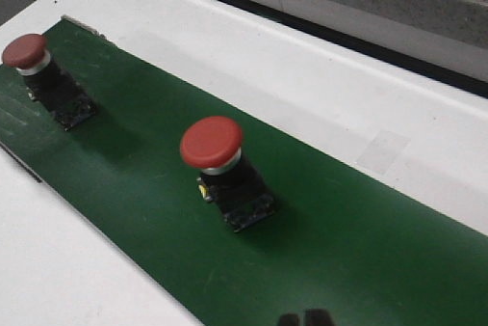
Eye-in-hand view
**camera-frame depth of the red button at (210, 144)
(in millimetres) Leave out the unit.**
273

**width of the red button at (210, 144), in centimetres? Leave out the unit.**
3.6

